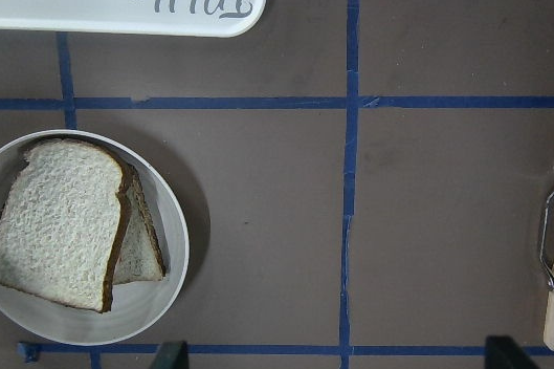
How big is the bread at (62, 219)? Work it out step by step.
Physical span ≈ 13.2 cm
Edge pixels: (6, 201), (158, 250)
Apparent span = √((158 − 6)² + (250 − 201)²) = 160 px
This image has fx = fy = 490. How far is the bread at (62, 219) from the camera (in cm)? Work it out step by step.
Depth = focal length × physical span ÷ apparent span = 490 × 13.2 ÷ 160 = 40.4 cm
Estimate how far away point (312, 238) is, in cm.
44.7
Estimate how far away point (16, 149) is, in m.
0.41
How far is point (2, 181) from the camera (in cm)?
42.7
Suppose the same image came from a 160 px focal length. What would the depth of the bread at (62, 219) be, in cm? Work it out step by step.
Depth = focal length × physical span ÷ apparent span = 160 × 13.2 ÷ 160 = 13.2 cm
